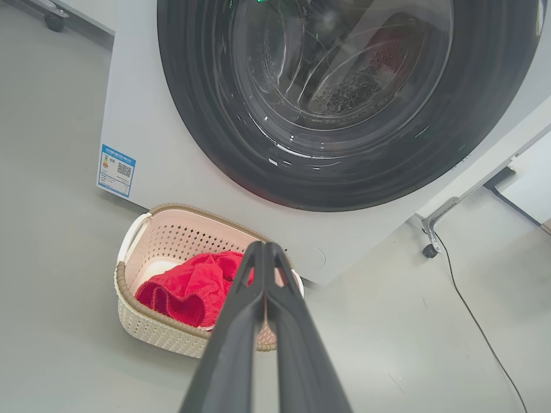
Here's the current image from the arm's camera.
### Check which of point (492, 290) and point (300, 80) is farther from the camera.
Point (492, 290).

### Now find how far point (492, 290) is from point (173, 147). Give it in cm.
143.5 cm.

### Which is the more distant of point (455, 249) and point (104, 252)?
Point (455, 249).

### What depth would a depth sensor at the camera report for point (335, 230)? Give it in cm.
56.0 cm.

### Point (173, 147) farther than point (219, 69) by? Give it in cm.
7.9 cm.

